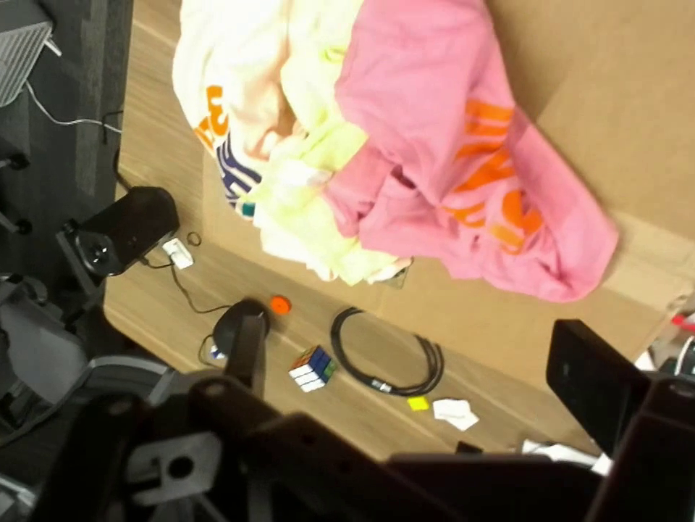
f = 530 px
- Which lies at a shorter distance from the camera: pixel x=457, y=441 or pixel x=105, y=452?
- Pixel x=105, y=452.
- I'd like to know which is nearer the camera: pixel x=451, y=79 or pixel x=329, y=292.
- Pixel x=451, y=79.
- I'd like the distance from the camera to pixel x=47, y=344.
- 79.6 in.
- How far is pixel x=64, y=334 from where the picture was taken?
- 78.6 in.
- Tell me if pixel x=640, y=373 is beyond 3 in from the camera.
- Yes.
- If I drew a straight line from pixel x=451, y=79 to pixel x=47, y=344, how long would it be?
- 84.0 in.
